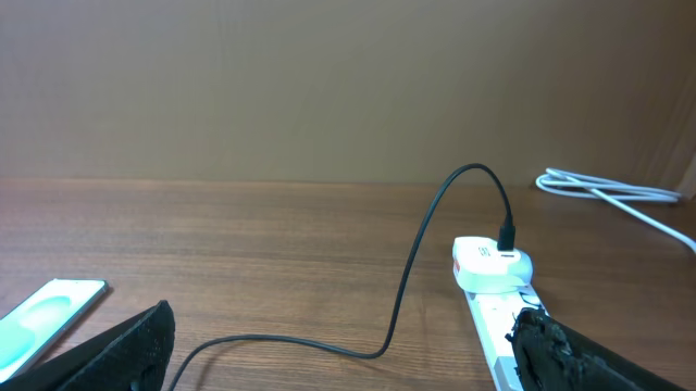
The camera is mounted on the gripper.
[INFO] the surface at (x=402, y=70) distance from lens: 554 mm.
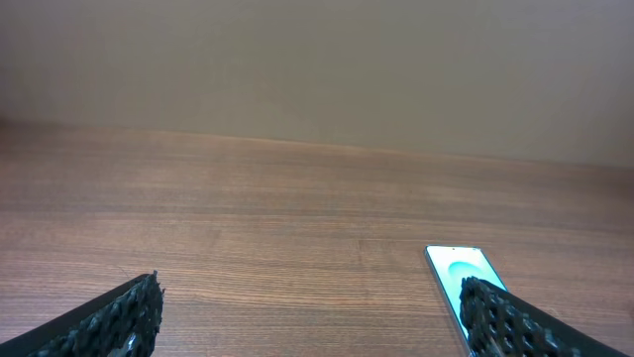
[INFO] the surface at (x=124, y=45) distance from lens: 538 mm.
